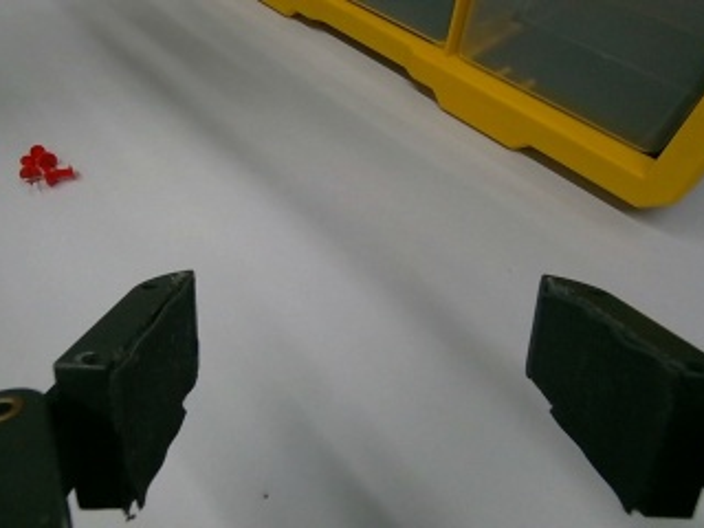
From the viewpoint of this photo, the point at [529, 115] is 24 cm away.
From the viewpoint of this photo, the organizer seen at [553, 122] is 24 cm away.
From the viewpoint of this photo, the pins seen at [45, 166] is 23 cm away.
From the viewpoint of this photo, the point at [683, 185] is 21 cm away.
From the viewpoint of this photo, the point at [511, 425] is 17 cm away.
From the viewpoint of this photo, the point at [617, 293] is 21 cm away.
